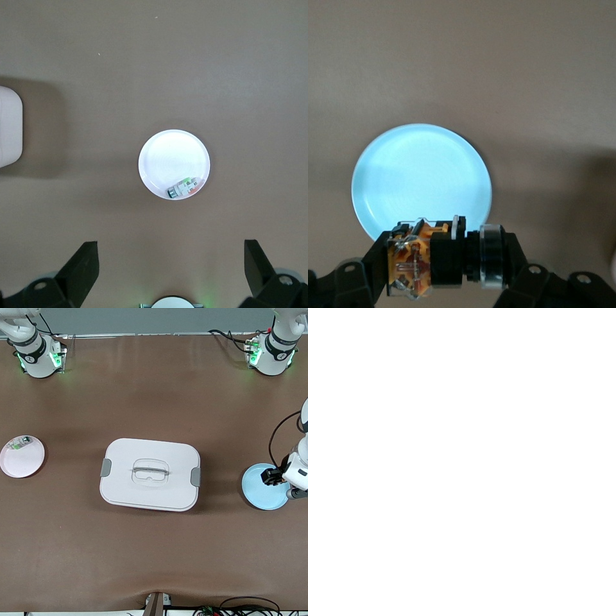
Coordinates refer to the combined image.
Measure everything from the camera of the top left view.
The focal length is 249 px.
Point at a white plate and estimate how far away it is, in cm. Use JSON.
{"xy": [163, 154], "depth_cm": 65.1}
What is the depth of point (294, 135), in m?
0.644
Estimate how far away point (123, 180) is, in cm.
66.5
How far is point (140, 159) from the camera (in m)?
0.642
